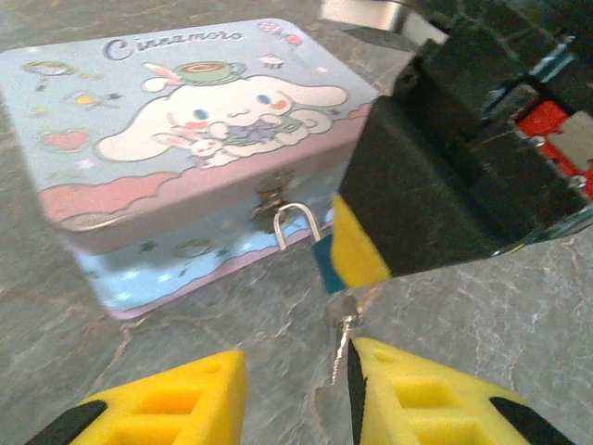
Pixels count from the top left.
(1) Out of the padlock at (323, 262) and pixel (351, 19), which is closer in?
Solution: pixel (351, 19)
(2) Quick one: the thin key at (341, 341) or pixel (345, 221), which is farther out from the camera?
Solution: thin key at (341, 341)
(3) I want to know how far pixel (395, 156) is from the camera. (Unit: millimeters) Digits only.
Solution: 110
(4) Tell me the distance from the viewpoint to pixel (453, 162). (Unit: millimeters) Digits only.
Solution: 103
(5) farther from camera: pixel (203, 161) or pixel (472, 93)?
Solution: pixel (203, 161)
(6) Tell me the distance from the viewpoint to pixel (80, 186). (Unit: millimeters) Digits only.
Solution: 131
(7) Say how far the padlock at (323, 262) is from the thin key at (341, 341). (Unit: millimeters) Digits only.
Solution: 50
